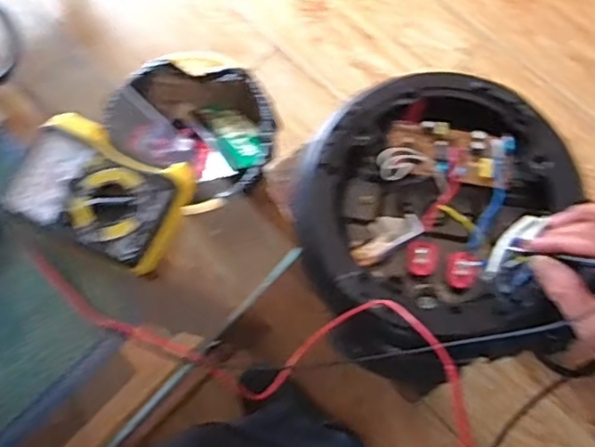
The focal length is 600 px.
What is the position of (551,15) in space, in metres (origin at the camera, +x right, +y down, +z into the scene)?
(0.521, -0.425, 1.181)

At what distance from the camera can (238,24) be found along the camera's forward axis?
1.252 metres

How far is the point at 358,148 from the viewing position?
0.559 metres

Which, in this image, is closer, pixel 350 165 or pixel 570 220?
pixel 570 220

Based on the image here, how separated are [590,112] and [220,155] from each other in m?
0.711

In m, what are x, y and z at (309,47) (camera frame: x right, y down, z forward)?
(0.026, -0.363, 1.228)

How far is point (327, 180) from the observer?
529 mm

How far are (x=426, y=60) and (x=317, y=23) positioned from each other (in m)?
0.234

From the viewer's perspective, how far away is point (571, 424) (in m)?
0.994

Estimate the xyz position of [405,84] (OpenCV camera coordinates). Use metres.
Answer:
(0.103, -0.133, 0.564)

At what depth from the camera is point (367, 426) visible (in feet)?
3.377

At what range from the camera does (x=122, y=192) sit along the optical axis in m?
0.412

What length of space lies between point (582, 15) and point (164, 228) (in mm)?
1106

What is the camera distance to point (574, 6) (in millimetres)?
1181

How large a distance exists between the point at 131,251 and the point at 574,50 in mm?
1065

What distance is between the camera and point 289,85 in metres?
1.178

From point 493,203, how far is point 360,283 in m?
0.142

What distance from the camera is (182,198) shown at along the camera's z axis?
0.416 m

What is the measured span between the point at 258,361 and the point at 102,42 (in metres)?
0.781
